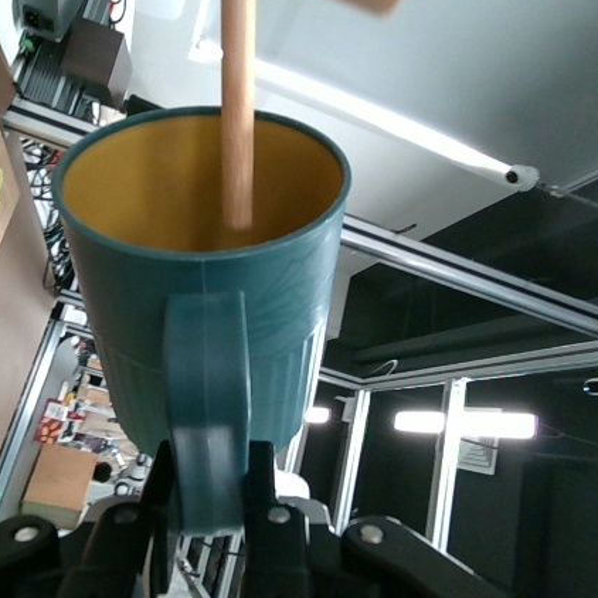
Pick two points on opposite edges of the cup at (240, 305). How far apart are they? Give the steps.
Physical size ≈ 6.7 cm
Edge pixels: (97, 347), (334, 279)
Size in the image = √((334 − 97)² + (347 − 279)²) = 247 px
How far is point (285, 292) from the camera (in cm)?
13.2
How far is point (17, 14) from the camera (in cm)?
69.6
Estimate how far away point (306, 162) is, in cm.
17.1
